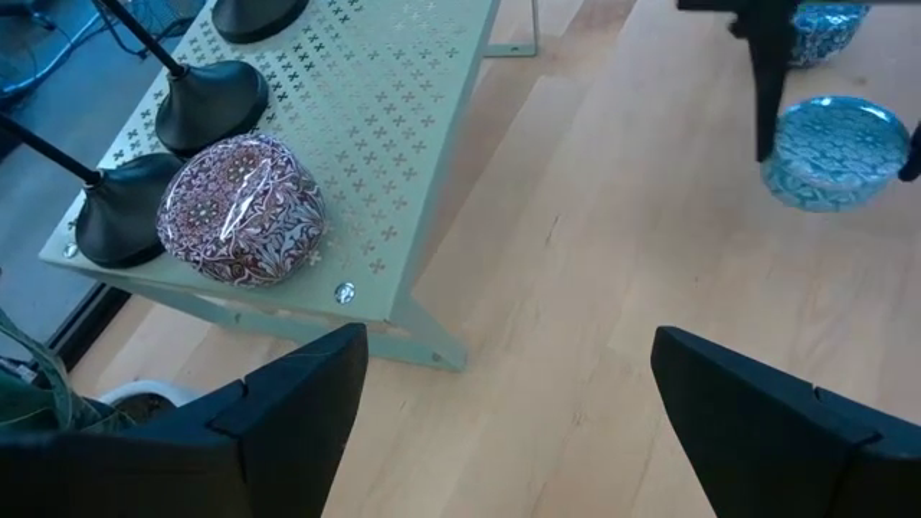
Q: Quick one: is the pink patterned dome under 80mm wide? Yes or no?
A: Yes.
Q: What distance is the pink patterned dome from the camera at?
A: 180mm.
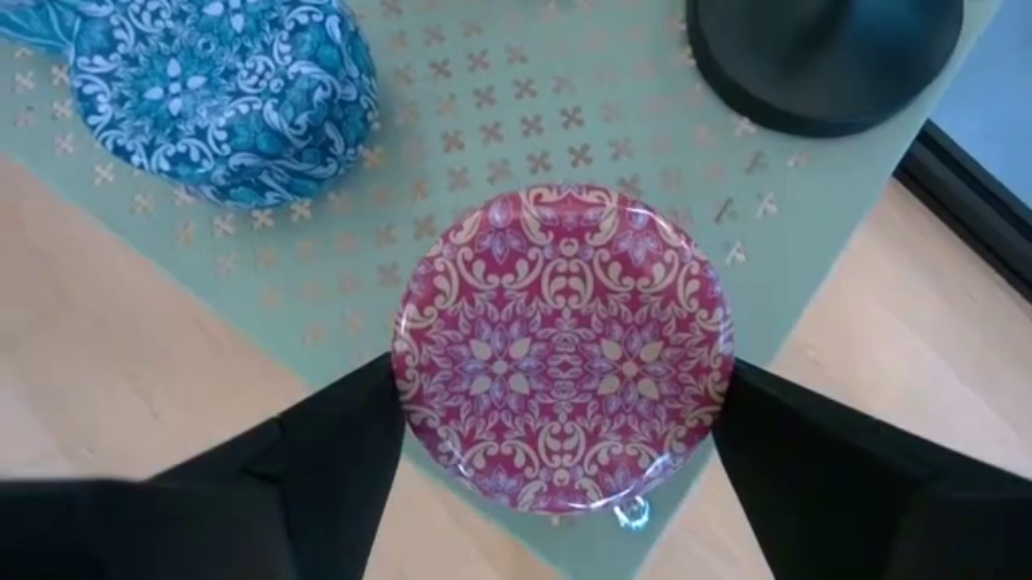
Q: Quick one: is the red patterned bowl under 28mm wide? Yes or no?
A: No.
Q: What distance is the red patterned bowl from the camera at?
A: 91mm.
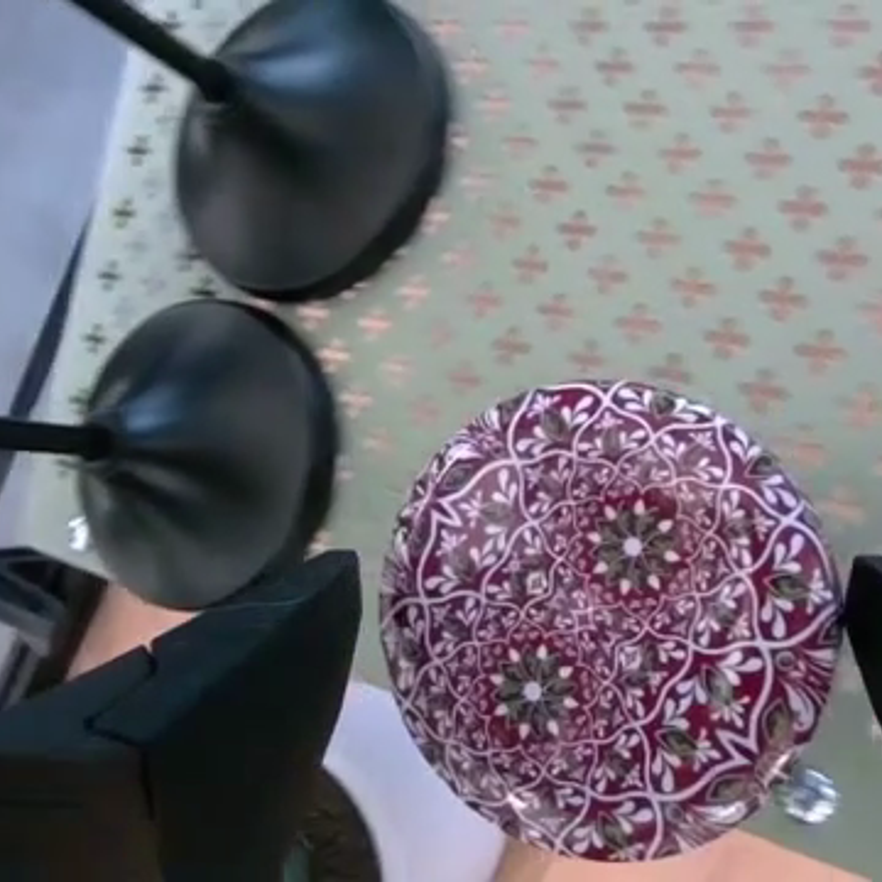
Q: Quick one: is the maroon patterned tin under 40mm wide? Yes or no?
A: No.
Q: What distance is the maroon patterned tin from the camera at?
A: 109mm.
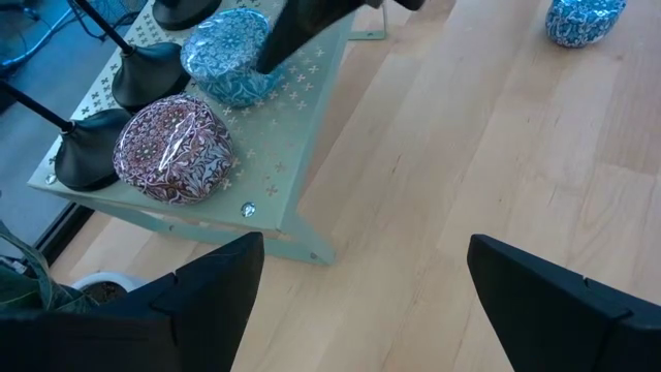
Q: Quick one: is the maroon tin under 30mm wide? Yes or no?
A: No.
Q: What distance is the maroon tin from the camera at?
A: 179mm.
